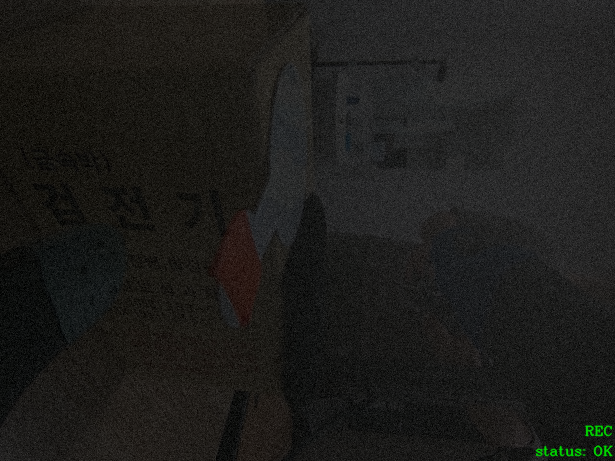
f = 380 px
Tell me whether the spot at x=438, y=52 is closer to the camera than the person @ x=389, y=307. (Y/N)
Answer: N.
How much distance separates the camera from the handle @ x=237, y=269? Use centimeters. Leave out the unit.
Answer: 9.3
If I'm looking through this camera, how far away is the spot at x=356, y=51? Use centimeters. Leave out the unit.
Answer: 236.0
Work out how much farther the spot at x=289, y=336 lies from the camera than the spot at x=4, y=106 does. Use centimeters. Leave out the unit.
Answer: 4.7
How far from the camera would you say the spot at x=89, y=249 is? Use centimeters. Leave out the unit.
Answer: 9.3
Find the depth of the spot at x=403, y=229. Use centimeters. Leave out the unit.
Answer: 245.2
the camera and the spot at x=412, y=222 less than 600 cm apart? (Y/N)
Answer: Y.
